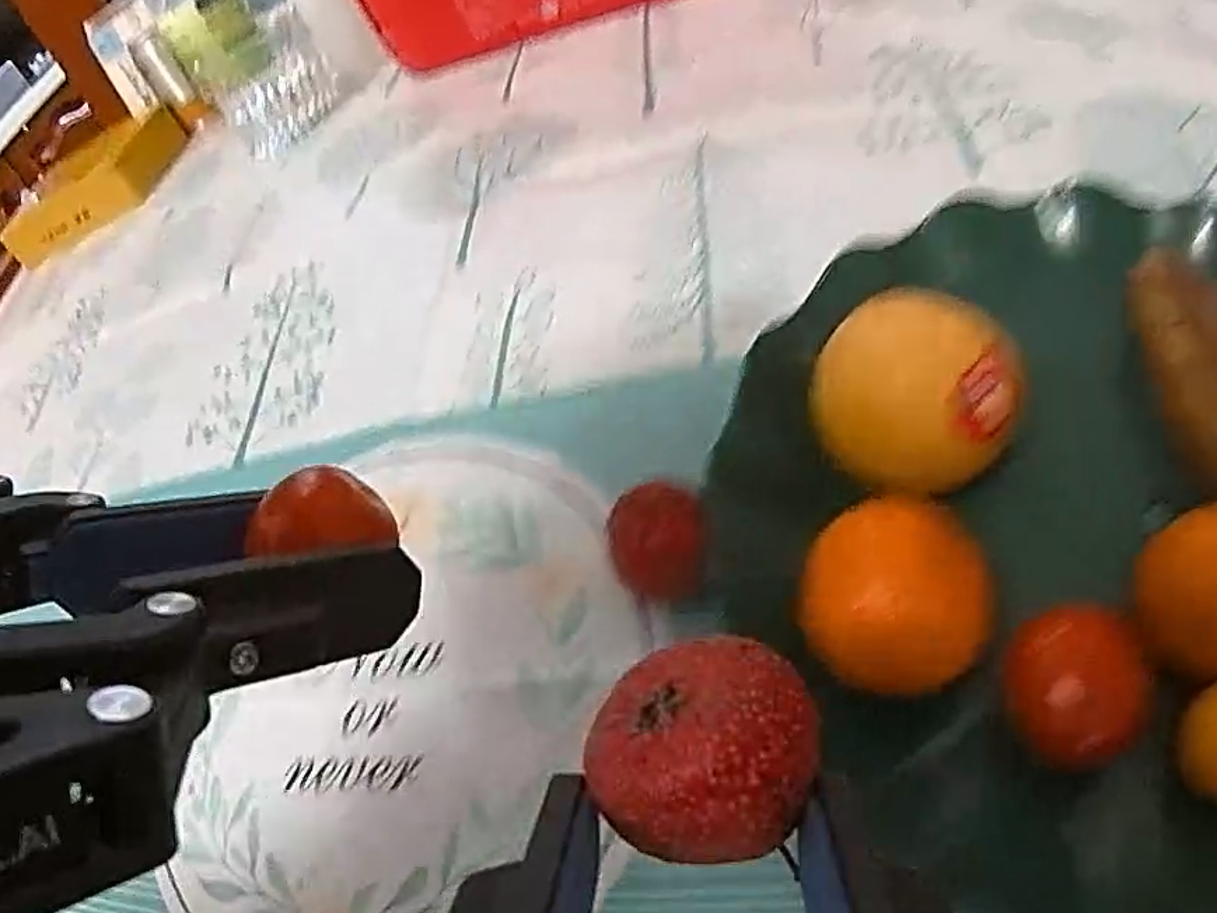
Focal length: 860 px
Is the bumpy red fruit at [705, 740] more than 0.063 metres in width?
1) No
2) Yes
1
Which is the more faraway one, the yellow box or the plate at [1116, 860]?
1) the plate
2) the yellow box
2
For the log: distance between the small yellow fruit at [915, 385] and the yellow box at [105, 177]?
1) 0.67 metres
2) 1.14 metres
1
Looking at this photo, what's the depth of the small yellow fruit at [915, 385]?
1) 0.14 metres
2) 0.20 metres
2
